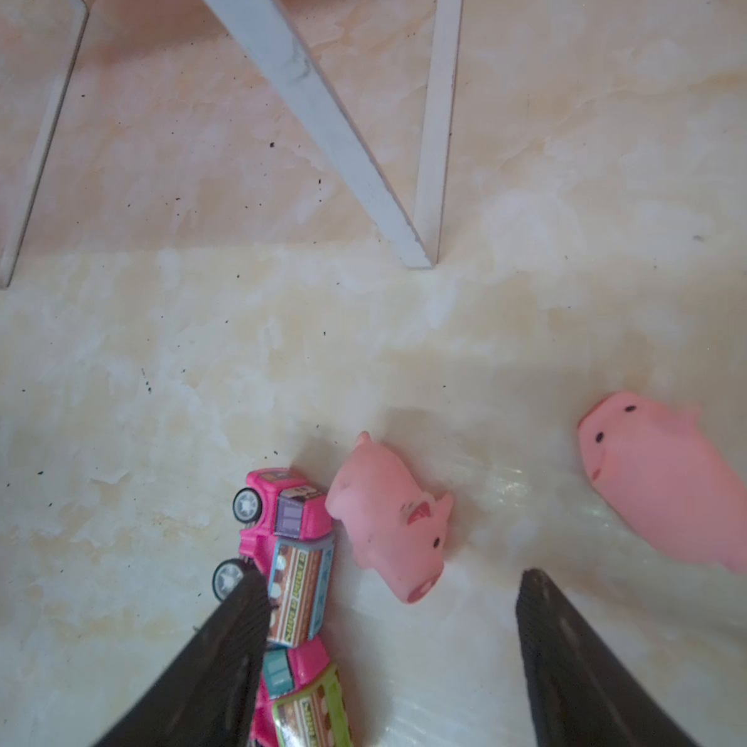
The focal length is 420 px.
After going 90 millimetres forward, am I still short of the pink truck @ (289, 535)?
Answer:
No
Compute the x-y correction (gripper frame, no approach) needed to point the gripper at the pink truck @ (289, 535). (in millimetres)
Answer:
Left by 35 millimetres, down by 28 millimetres
